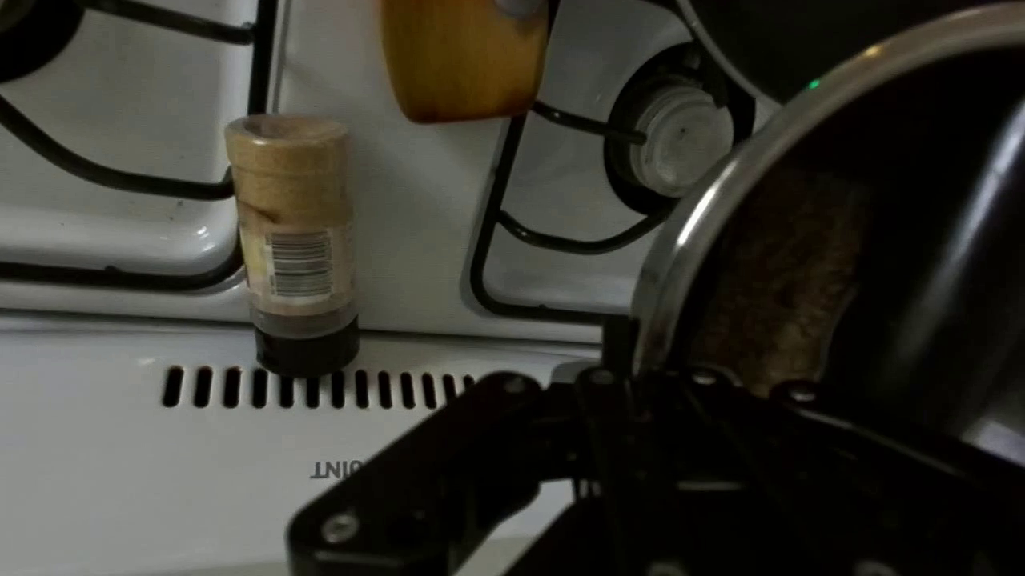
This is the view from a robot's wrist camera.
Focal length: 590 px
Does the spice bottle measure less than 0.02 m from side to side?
no

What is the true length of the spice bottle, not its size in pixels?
0.11 m

